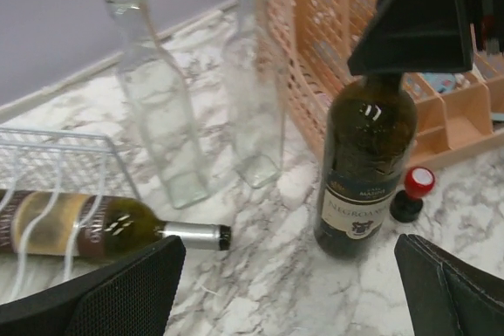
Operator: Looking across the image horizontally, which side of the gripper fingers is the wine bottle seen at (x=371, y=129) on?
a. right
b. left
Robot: a
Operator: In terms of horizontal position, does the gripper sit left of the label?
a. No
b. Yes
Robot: b
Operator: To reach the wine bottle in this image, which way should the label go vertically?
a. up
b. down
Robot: a
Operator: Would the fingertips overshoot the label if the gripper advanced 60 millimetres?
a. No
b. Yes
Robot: a
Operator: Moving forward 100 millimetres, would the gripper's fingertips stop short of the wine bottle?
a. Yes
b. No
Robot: a
